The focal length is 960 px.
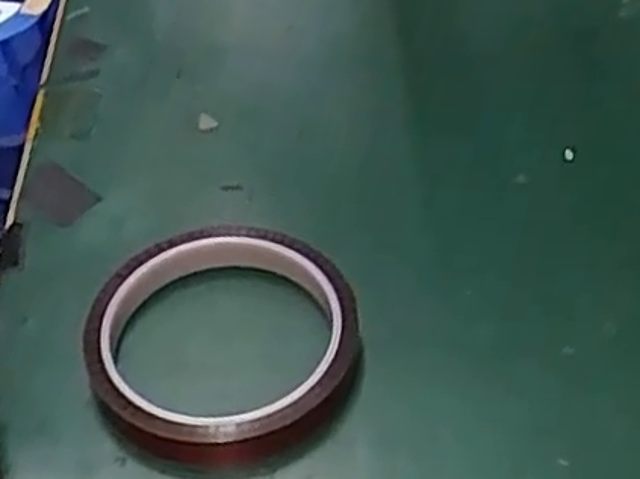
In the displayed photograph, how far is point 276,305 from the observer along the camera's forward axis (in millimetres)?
352

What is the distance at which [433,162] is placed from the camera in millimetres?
542

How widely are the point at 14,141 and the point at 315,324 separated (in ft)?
1.071

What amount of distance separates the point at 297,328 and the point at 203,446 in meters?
0.061

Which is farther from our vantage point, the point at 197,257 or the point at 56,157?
the point at 56,157

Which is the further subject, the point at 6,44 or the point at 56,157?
the point at 6,44

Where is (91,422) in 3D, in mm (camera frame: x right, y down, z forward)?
(-75, 60, 315)

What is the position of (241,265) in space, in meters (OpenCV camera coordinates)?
(-0.030, 0.010, 0.361)

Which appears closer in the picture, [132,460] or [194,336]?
[132,460]

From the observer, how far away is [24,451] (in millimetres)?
306

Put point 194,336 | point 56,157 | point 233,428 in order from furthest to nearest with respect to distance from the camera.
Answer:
1. point 56,157
2. point 194,336
3. point 233,428

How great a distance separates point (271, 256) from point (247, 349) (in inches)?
1.47

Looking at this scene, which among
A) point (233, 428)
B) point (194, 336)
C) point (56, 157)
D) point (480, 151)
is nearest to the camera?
point (233, 428)

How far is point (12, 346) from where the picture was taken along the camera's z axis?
349mm

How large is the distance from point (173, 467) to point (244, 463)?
0.023 m

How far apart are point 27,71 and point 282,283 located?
0.940ft

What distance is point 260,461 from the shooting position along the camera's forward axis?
301mm

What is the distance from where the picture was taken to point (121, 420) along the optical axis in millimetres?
308

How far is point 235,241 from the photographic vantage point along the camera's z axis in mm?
354

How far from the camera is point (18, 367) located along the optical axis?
0.339m

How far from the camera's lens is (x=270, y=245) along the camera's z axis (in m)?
0.352

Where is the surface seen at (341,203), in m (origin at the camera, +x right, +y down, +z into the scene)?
(0.012, -0.021, 0.565)
